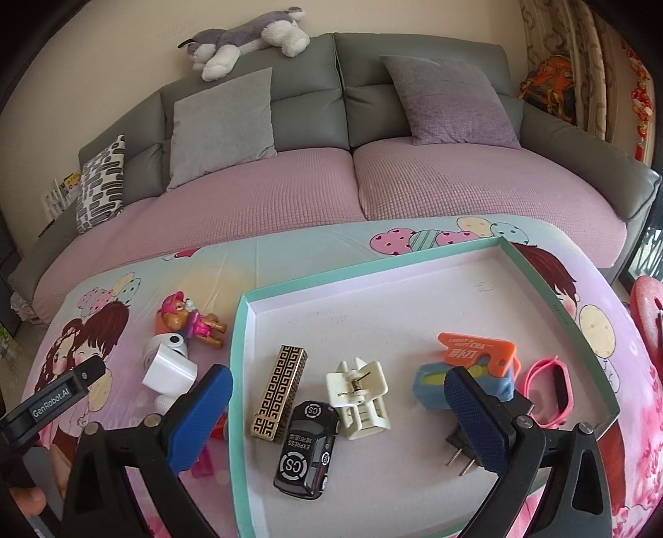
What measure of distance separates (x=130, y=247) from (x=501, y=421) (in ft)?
2.318

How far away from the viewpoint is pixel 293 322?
0.787 feet

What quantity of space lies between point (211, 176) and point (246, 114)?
0.780ft

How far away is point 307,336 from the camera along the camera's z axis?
22.6 centimetres

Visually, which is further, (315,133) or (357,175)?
(315,133)

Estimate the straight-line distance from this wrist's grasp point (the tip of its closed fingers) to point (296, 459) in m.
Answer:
0.070

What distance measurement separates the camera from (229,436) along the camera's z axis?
0.469 ft

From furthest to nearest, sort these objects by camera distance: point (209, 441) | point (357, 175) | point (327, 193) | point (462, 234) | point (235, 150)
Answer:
point (235, 150)
point (357, 175)
point (327, 193)
point (462, 234)
point (209, 441)

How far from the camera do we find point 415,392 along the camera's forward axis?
15.5 cm

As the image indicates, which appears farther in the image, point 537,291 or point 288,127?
point 288,127

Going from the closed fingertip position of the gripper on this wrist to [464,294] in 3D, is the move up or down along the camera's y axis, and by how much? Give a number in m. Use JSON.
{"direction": "up", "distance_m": 0.035}

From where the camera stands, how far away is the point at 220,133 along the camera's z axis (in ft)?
2.054

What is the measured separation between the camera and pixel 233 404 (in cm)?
16.4

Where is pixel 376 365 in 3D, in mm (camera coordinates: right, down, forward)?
(24, 44, 147)

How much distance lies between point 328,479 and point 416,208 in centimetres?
40.4

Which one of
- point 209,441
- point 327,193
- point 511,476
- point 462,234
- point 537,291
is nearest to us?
point 511,476

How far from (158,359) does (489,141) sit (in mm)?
921

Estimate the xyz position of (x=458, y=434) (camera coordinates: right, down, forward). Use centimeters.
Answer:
(7.9, 9.2, 13.2)

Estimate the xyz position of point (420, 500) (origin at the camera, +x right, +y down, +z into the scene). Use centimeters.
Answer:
(5.6, 13.7, 12.0)

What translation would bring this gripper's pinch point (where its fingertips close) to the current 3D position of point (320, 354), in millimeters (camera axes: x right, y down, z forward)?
(-14, 16, 82)

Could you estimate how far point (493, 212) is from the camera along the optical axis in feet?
1.232

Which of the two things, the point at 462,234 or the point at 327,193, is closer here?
the point at 462,234

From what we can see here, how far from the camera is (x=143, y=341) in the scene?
0.247 meters

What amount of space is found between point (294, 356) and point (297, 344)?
2.7 centimetres

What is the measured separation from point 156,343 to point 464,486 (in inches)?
10.95

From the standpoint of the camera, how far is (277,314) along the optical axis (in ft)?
0.817

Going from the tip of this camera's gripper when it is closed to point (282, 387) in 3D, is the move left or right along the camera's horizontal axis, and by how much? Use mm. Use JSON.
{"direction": "left", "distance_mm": 41}
